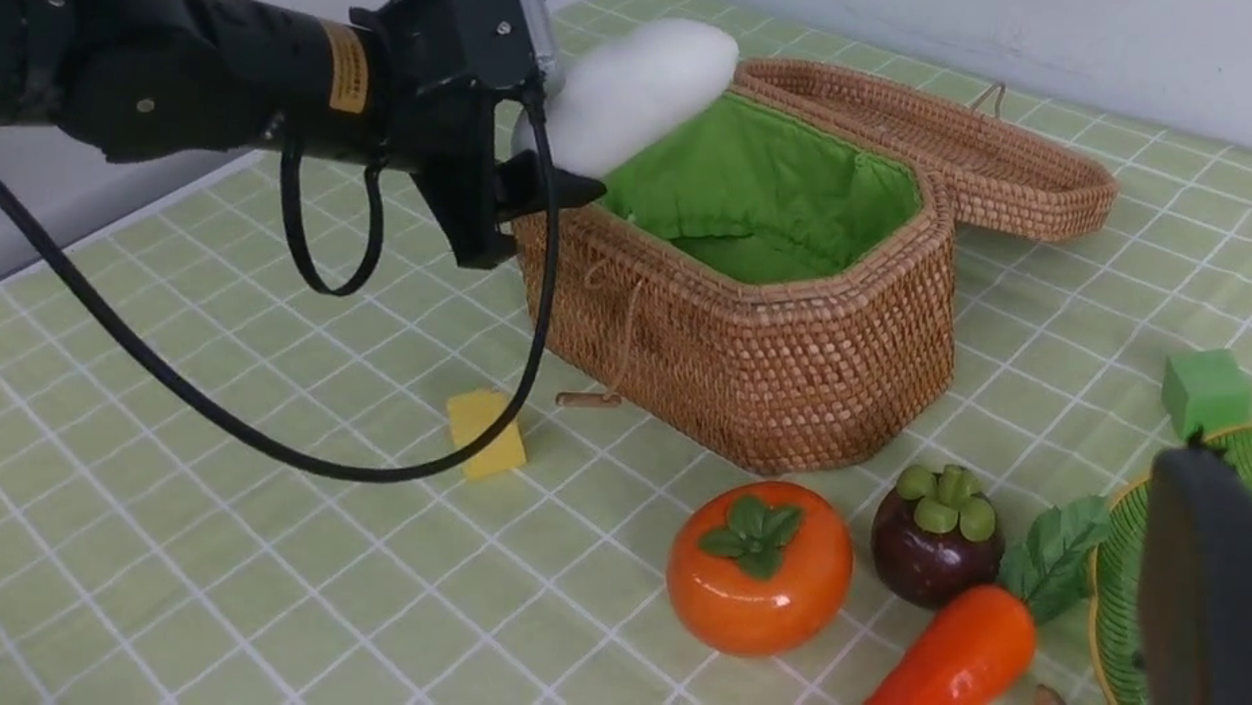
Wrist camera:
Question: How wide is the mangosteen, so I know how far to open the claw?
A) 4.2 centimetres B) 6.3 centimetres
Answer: B) 6.3 centimetres

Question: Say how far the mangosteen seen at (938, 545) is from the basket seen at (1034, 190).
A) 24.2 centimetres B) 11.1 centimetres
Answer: A) 24.2 centimetres

